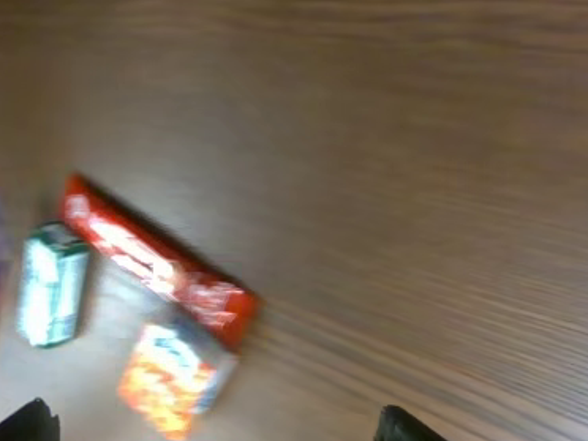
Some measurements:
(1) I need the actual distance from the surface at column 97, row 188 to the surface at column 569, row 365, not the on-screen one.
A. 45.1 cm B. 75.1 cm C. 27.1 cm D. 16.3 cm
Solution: C. 27.1 cm
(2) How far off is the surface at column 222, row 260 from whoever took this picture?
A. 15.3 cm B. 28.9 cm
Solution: B. 28.9 cm
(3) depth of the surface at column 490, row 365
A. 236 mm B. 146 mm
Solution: A. 236 mm
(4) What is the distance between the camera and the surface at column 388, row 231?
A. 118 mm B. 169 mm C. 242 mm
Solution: C. 242 mm
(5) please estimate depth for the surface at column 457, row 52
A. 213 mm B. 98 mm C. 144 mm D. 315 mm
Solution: A. 213 mm
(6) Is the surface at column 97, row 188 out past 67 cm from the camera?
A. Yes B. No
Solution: B. No
